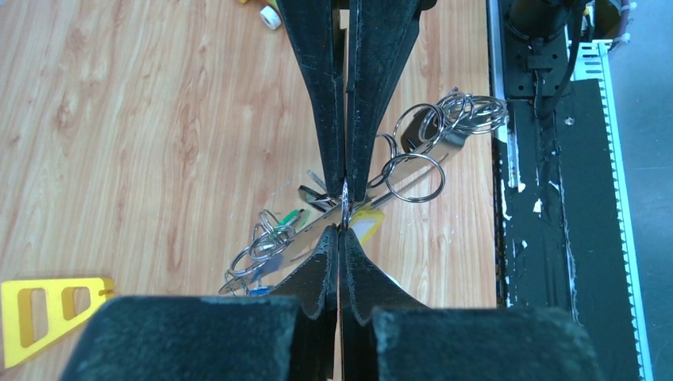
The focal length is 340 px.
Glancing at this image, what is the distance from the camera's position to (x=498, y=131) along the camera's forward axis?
0.395m

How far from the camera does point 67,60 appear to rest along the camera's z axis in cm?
47.8

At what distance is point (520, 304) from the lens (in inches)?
13.83

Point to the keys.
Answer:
(367, 228)

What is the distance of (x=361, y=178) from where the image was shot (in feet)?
0.393

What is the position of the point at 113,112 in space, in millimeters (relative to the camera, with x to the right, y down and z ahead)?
(-304, -108, 451)

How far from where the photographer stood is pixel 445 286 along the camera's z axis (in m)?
0.363

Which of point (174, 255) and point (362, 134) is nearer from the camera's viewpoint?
point (362, 134)

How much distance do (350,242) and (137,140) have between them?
0.423 metres

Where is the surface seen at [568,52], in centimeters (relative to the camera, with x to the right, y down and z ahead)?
(26.7, -16.7, 40.1)

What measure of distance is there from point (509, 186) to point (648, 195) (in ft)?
0.464

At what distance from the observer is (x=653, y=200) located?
1.174 ft

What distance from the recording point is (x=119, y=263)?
1.326 feet

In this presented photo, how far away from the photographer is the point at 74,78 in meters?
0.470

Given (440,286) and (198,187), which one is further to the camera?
(198,187)

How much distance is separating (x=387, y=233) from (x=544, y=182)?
0.181m

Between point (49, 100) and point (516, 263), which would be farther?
point (49, 100)

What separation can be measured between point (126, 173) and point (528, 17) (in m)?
0.515
